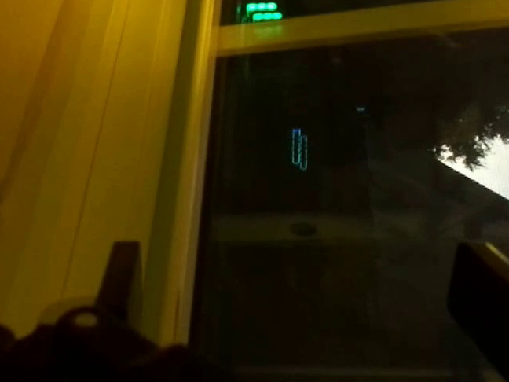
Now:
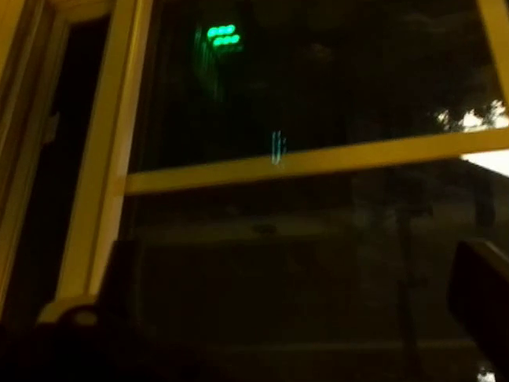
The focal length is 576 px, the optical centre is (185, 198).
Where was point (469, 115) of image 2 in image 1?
out of view
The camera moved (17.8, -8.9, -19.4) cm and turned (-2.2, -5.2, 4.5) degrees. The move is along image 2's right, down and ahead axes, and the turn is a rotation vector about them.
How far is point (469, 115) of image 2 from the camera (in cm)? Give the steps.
In image 1: out of view, so can't triangulate
Estimated depth: about 36.4 cm
